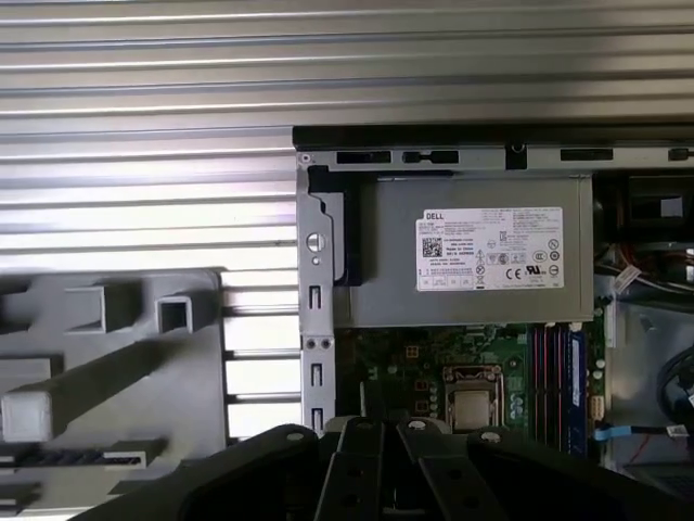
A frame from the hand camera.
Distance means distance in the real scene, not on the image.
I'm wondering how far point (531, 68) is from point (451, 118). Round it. Roughly 0.08 m.
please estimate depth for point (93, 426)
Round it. The camera is 0.38 m from point (93, 426).
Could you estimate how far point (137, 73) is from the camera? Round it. Approximately 0.37 m.
